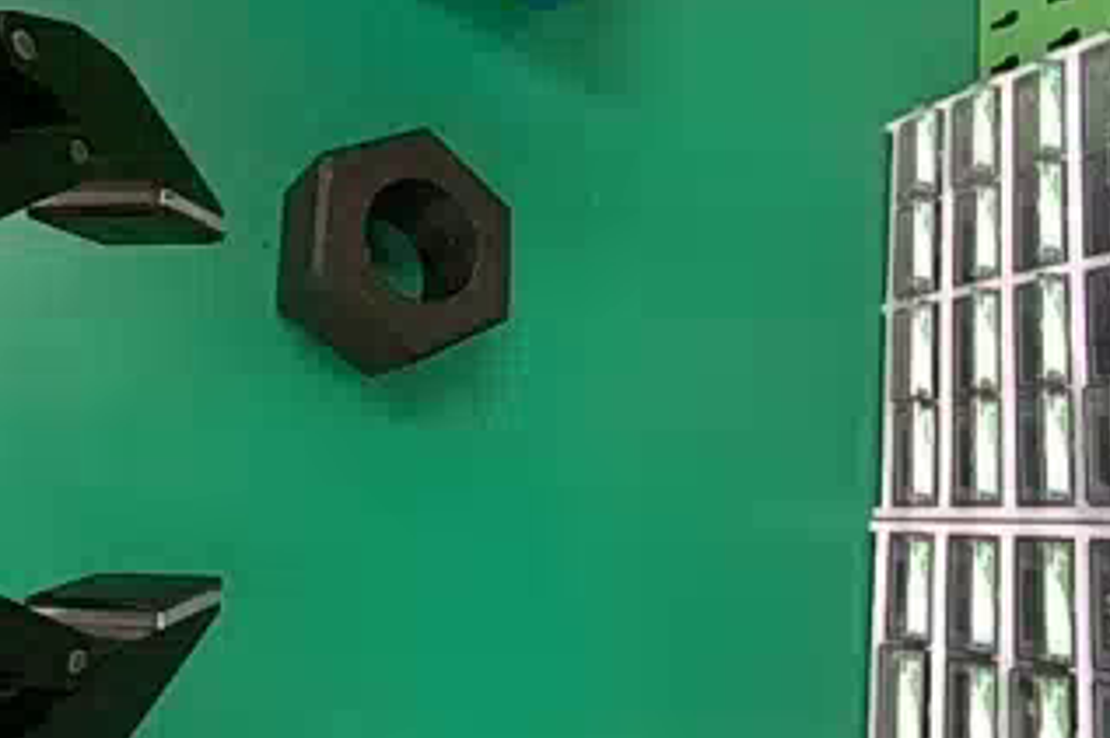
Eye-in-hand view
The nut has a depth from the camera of 28 cm.
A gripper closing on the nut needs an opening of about 9 cm.
